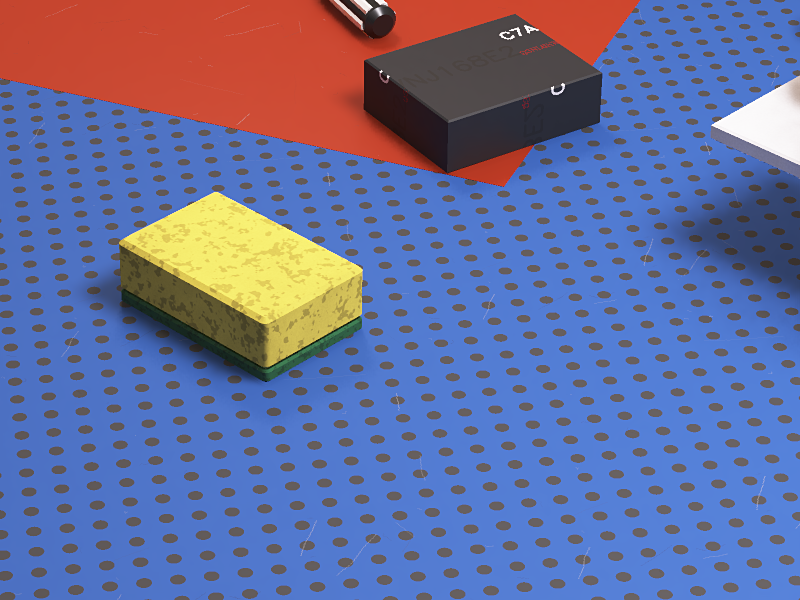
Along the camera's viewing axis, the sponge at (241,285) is 4 feet out.
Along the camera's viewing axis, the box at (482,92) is 4 feet out.
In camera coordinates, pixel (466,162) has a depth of 4 feet.
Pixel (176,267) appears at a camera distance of 4 feet.
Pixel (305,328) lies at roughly 4 feet from the camera.
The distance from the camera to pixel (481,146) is 4 feet.
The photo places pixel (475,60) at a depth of 5 feet.
